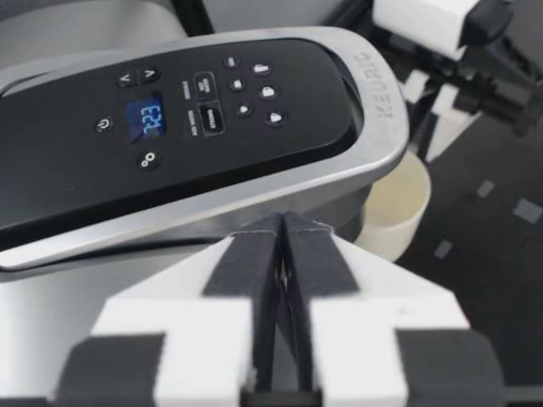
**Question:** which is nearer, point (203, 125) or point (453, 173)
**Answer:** point (203, 125)

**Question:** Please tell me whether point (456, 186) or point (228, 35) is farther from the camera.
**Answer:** point (456, 186)

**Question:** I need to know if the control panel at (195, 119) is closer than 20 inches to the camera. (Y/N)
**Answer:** Y

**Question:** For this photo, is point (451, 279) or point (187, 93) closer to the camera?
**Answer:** point (187, 93)

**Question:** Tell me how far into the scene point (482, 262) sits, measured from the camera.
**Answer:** 19.8 inches

